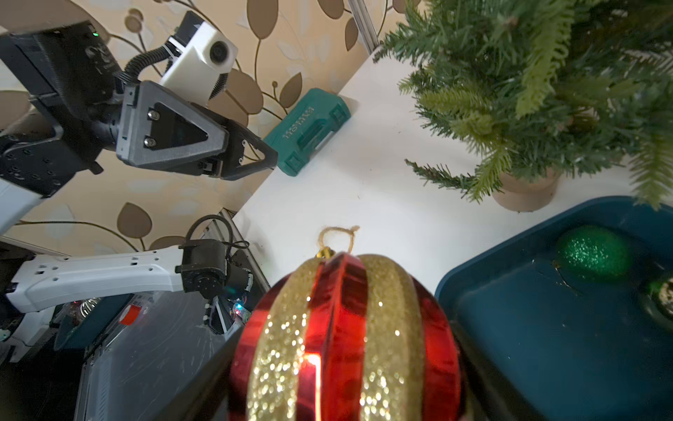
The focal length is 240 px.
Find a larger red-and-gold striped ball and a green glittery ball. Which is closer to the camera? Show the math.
Larger red-and-gold striped ball: at (347, 348), depth ≈ 6.2 cm
Green glittery ball: at (594, 253), depth ≈ 24.4 cm
Compare the depths: 6.2 < 24.4
Answer: larger red-and-gold striped ball
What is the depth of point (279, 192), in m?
0.648
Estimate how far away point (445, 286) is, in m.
0.300
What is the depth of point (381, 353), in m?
0.062
